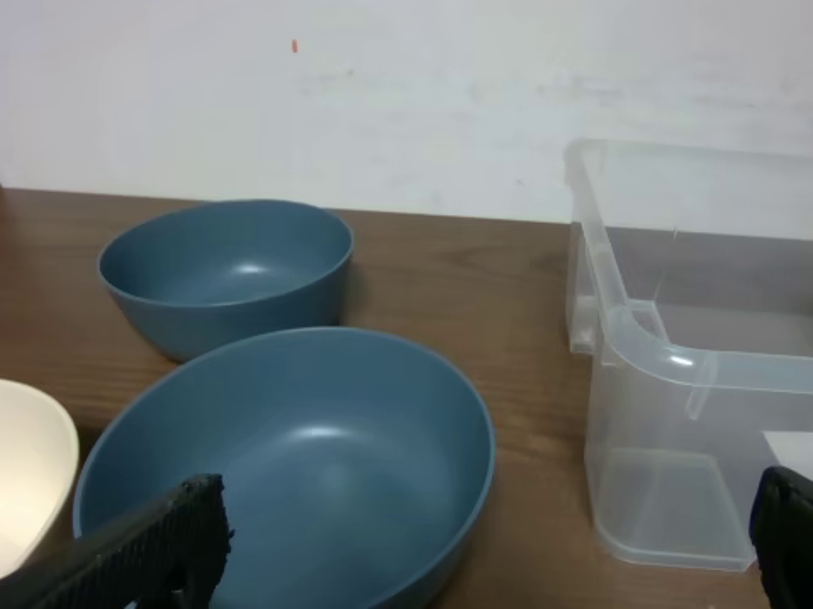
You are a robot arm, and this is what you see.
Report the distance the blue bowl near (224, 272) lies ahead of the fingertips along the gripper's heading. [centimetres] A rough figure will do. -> 35 centimetres
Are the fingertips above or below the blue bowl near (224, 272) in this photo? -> below
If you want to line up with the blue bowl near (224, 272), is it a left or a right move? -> left
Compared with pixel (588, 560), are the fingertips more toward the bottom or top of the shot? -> top
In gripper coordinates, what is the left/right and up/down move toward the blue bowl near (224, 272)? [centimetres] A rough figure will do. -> left by 21 centimetres; down by 11 centimetres
